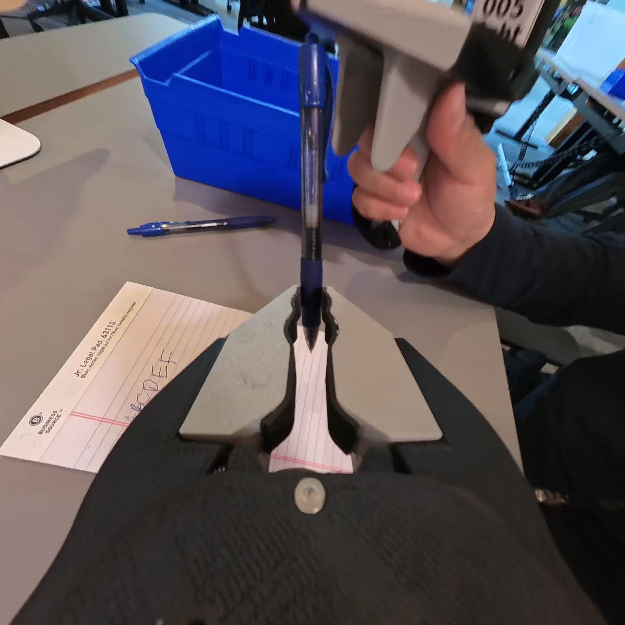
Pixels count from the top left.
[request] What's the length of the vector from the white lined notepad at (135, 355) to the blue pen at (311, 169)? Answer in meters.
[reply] Roughly 0.176 meters.
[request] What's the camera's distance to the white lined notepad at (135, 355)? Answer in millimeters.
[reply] The depth is 189 millimeters.
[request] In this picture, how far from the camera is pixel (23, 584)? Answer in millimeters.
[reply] Its depth is about 123 millimeters.
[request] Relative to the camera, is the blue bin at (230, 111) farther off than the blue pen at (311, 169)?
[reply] Yes.
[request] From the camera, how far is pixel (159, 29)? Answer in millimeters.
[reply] That's 545 millimeters.
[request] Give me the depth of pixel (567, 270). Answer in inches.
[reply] Estimated at 11.0 inches.
